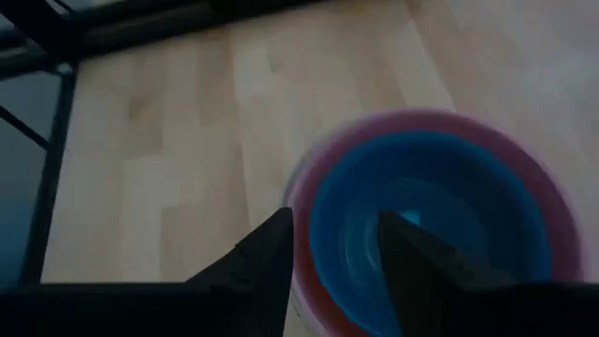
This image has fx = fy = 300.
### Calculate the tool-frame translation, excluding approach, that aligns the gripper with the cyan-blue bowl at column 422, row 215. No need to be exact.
right 7 centimeters / down 4 centimeters

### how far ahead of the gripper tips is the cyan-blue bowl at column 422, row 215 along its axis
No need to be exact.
around 8 centimeters

